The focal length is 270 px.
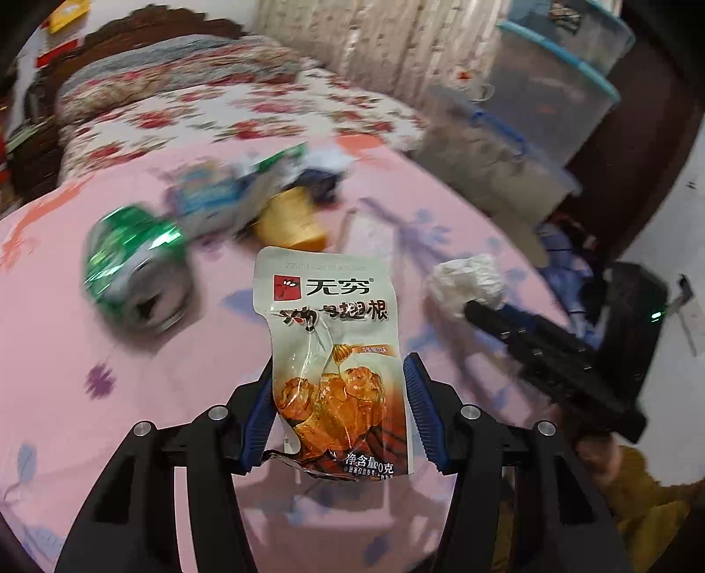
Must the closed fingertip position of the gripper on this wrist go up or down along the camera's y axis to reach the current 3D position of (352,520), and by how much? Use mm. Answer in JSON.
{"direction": "down", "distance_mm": 106}

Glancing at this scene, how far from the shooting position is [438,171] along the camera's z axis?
0.668 meters

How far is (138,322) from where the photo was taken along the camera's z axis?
133 mm

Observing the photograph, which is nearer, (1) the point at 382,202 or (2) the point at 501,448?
(2) the point at 501,448

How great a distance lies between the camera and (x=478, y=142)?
0.539m

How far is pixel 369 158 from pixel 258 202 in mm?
334

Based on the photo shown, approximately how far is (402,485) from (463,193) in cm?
70.1

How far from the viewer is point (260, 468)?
13.3 centimetres

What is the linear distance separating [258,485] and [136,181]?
37.9cm

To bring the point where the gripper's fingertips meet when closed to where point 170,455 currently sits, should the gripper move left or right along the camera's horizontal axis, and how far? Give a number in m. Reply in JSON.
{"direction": "left", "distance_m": 0.050}

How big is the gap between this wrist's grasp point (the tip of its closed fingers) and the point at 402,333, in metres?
0.108

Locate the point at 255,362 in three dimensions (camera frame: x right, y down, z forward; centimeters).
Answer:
(-6.2, 4.5, 17.4)

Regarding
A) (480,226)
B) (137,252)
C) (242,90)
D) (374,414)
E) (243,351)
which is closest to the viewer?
(374,414)

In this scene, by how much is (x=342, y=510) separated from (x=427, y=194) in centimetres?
45.2

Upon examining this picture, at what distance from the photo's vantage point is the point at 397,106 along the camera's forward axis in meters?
1.092

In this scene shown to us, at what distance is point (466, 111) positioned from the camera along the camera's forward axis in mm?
490

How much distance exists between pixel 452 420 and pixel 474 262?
0.171 meters

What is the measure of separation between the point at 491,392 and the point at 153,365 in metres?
0.281

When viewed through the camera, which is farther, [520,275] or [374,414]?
[520,275]

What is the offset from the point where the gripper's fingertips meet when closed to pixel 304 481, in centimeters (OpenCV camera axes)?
(-2.5, 7.8, 0.5)

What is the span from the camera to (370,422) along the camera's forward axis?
94mm

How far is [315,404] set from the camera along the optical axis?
96 millimetres

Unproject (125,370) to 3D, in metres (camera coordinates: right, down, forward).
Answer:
(-0.152, 0.051, 0.135)

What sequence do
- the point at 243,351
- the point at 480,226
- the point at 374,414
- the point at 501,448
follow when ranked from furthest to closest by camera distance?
1. the point at 480,226
2. the point at 243,351
3. the point at 374,414
4. the point at 501,448

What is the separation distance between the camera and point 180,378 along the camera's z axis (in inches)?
5.86

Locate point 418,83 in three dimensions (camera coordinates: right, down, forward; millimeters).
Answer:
(376, -1104, 1044)

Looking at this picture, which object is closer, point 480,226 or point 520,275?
point 520,275
